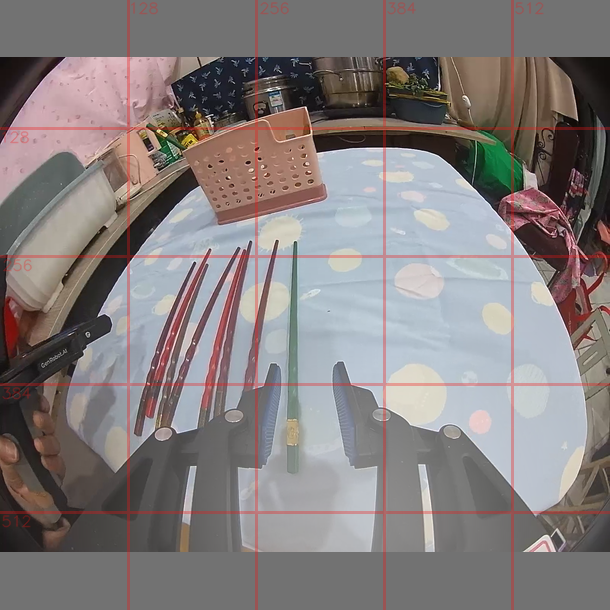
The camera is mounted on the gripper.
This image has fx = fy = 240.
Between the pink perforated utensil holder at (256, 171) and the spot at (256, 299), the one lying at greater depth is the pink perforated utensil holder at (256, 171).
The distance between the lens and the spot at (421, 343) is 16.9 cm.
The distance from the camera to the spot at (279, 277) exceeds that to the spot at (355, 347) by 6.6 cm.
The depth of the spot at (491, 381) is 13.5 cm.
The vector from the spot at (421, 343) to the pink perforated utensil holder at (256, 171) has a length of 29.6 cm.
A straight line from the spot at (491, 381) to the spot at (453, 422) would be 4.7 cm long.
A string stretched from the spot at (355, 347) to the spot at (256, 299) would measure 11.2 cm.
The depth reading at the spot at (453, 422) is 12.8 cm.
